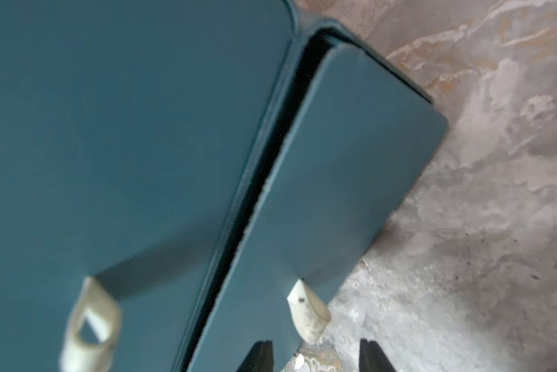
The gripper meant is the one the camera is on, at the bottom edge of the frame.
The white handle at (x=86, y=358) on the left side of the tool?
yes
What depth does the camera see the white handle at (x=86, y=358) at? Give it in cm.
6.6 cm, roughly.
